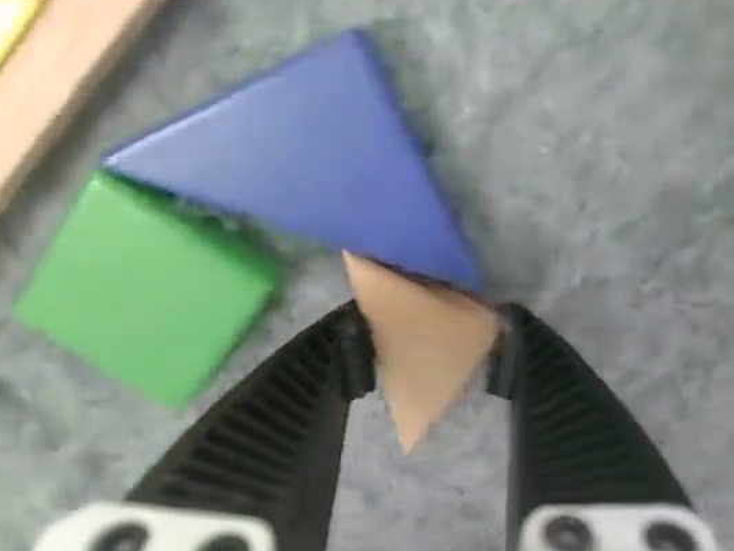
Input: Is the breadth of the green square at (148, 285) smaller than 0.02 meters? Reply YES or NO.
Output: NO
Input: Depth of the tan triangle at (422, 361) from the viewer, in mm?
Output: It's about 116 millimeters away.
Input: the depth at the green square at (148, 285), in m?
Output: The green square at (148, 285) sits about 0.111 meters away.
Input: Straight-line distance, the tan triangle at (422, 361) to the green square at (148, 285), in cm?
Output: Somewhere around 5.1 centimeters.
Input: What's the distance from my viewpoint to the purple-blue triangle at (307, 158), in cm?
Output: Roughly 10.1 centimeters.
